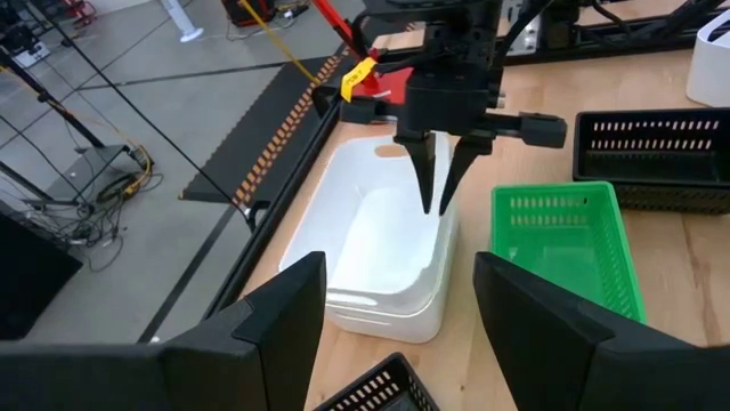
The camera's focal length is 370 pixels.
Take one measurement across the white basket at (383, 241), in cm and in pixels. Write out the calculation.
True size: about 15.2 cm
Opposite edges: (303, 216), (451, 243)
Size in pixels = sqrt((451 - 303)^2 + (243 - 216)^2) = 150 px
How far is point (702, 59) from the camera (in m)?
0.44
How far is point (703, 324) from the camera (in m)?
0.32
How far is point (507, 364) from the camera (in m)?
0.09
